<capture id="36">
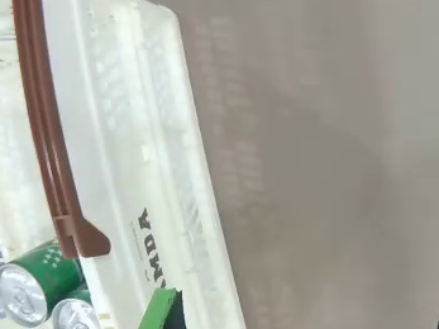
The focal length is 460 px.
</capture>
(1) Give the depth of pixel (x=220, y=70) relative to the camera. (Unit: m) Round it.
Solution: 0.38
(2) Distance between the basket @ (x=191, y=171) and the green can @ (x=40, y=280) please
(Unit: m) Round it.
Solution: 0.15
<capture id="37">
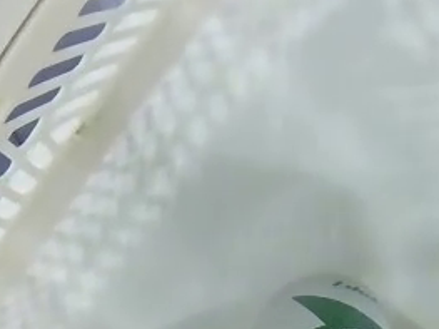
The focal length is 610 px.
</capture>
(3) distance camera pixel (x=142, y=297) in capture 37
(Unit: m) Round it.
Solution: 0.22
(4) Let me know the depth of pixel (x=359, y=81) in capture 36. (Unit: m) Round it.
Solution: 0.35
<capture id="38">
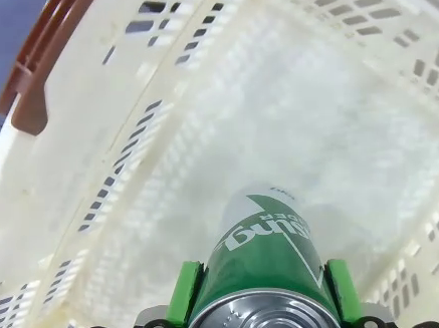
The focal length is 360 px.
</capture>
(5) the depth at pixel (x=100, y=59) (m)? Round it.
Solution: 0.15
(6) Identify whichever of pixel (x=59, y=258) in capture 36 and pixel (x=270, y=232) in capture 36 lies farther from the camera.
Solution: pixel (x=270, y=232) in capture 36
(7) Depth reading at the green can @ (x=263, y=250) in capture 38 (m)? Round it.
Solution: 0.12
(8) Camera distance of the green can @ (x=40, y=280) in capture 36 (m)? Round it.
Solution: 0.30
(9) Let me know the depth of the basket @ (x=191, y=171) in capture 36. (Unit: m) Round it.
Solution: 0.37
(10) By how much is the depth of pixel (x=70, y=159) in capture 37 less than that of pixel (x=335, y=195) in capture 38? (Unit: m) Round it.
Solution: 0.07
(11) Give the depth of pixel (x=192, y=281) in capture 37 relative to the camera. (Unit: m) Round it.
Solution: 0.22
